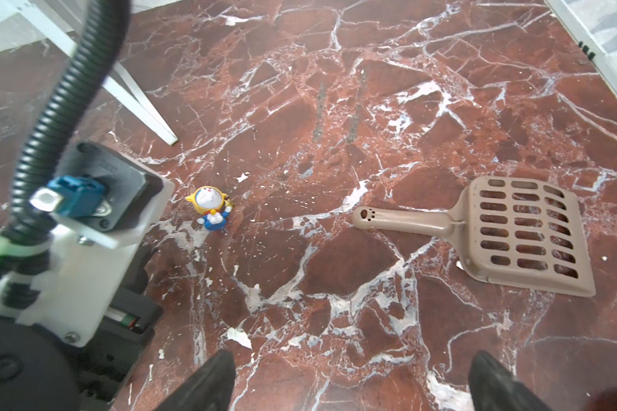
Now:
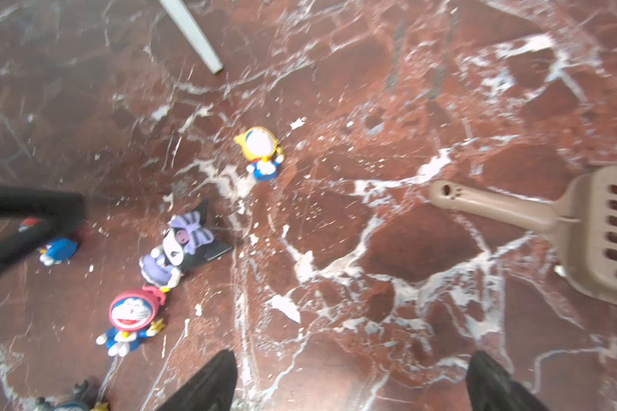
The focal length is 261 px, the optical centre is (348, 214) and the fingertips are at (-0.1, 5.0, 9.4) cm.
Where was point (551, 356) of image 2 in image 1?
[459, 338]
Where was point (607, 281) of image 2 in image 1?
[486, 266]
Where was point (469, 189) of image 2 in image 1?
[382, 210]
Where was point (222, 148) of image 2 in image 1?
[179, 207]
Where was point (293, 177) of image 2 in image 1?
[241, 223]
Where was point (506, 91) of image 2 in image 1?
[407, 128]
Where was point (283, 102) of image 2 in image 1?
[230, 161]
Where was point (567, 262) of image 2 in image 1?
[463, 257]
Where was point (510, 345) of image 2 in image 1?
[426, 334]
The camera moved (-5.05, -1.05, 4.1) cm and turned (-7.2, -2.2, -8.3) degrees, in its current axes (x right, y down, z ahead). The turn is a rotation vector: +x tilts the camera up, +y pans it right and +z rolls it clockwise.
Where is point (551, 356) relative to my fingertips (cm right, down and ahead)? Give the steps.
Same point in image 1: (459, 338)
Lens distortion: small
Corrected for the turn = (459, 338) rotated by (7.2, 2.2, 8.3) degrees = (449, 316)
Shift in x = 449 - 551 = -102 px
Pixels from centre = 449 - 348 = 101 px
Depth = (focal length · move right - pixels from centre · move ahead) / shift = (261 · (-5.05) - 101 · 4.1) / (-102) = (-1318.05 - 414.1) / (-102) = -1732.15 / (-102) = 17.0 cm
Right of the camera ≈ 13.3 cm
Down from the camera ≈ 8.7 cm
Offset = (right, down, depth) - fingertips = (13.3, 8.7, 17.0) - (-0.1, 5.0, 9.4) = (13.4, 3.7, 7.6) cm
If I closed now, would that point be between the fingertips? no
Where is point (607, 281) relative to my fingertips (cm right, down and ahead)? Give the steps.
Same point in image 1: (486, 266)
Lens distortion: small
Corrected for the turn = (486, 266) rotated by (7.2, 2.2, 8.3) degrees = (489, 253)
Shift in x = 489 - 607 = -118 px
Pixels from centre = 489 - 348 = 141 px
Depth = (focal length · move right - pixels from centre · move ahead) / shift = (261 · (-5.05) - 141 · 4.1) / (-118) = (-1318.05 - 578.1) / (-118) = -1896.15 / (-118) = 16.1 cm
Right of the camera ≈ 16.1 cm
Down from the camera ≈ 3.9 cm
Offset = (right, down, depth) - fingertips = (16.1, 3.9, 16.1) - (-0.1, 5.0, 9.4) = (16.2, -1.1, 6.7) cm
If I closed now, would that point be between the fingertips? no
